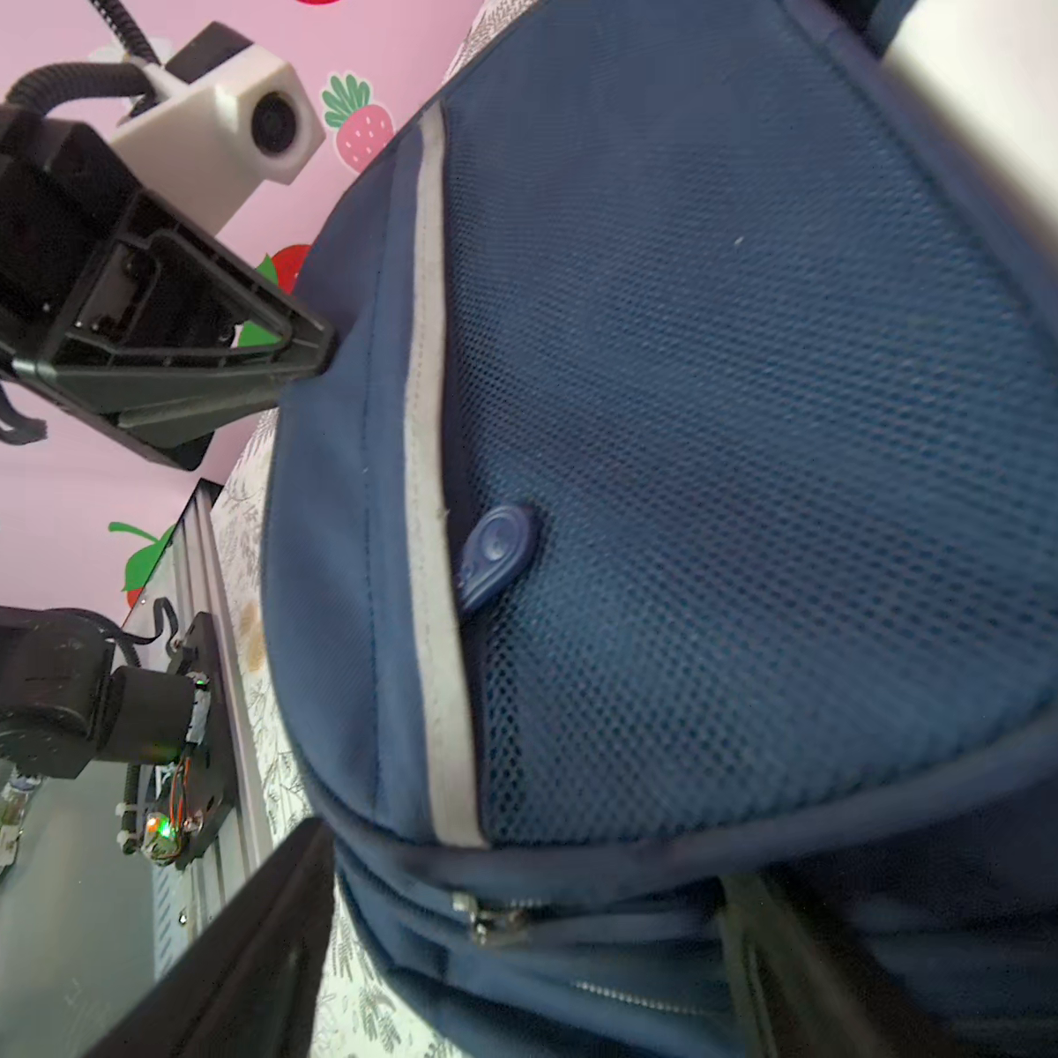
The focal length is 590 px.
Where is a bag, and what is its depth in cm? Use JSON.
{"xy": [736, 545], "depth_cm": 8.2}
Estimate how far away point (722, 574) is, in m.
0.083
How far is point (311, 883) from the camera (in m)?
0.087
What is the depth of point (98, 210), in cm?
17.7
